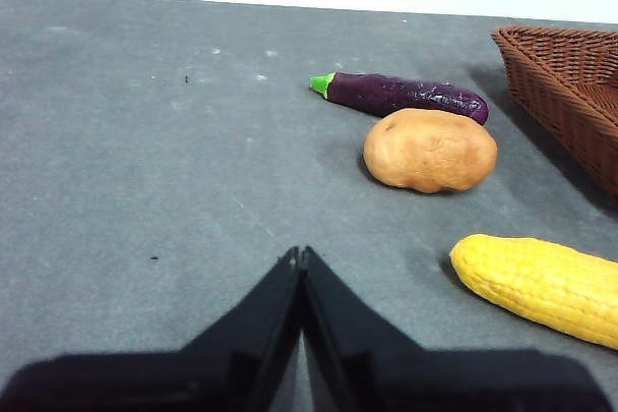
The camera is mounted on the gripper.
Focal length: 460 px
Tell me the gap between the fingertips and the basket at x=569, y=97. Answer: 13 inches
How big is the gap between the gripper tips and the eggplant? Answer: 12 inches
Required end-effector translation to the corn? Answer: right 5 inches, down 3 inches, forward 3 inches
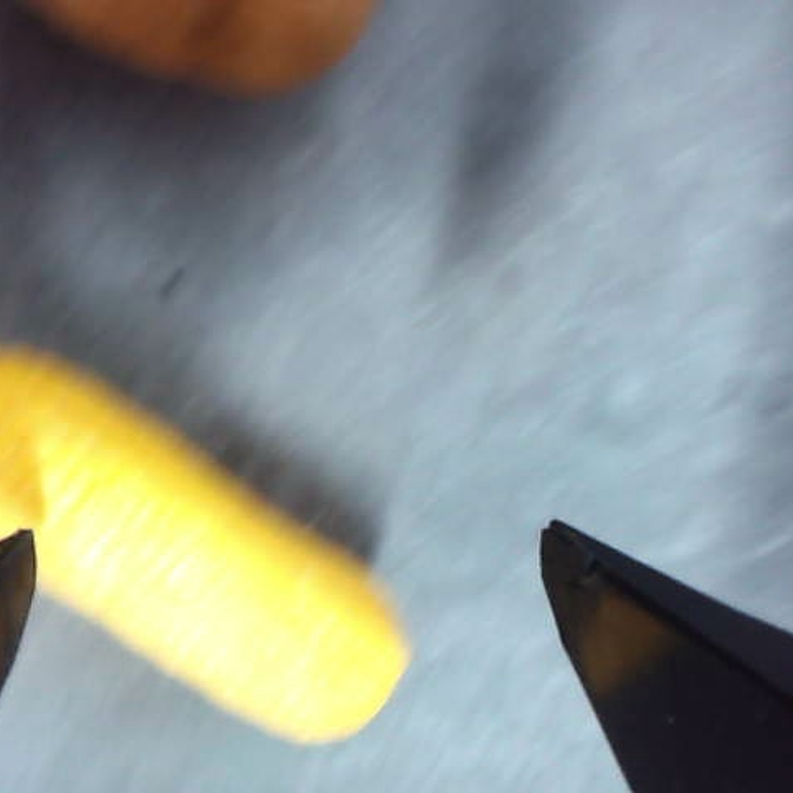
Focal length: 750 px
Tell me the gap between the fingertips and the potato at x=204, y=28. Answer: 4 inches
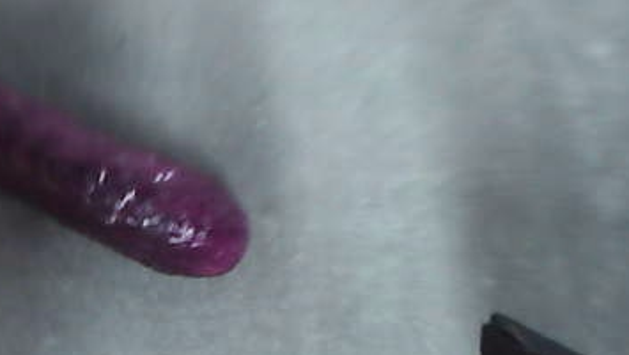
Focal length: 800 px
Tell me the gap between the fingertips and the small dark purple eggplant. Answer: 7 inches
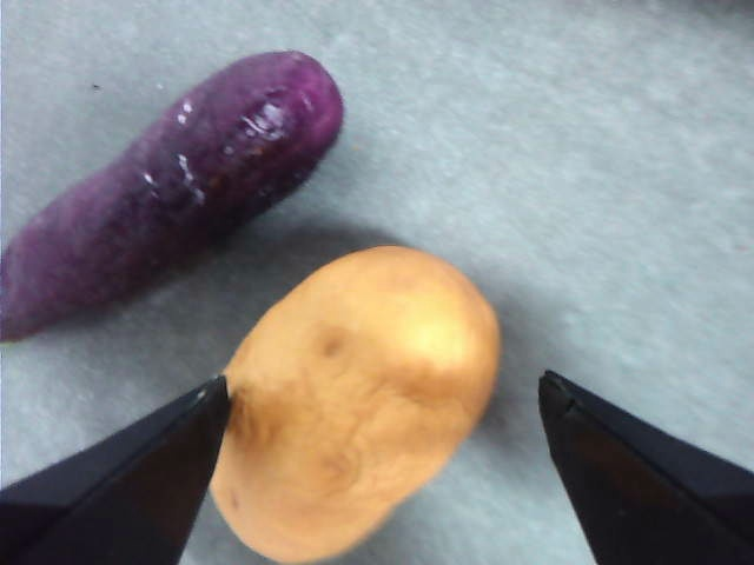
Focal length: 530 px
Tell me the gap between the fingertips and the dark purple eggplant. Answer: 4 inches
